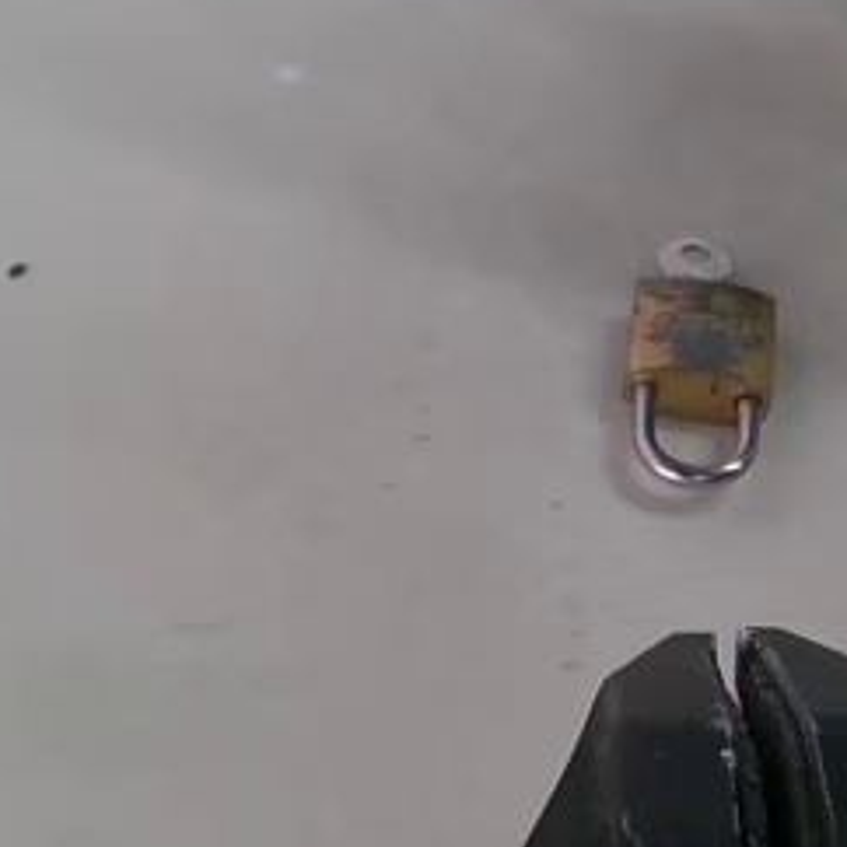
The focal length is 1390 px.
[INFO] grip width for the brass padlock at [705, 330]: 2 cm.
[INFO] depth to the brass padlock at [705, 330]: 22 cm.
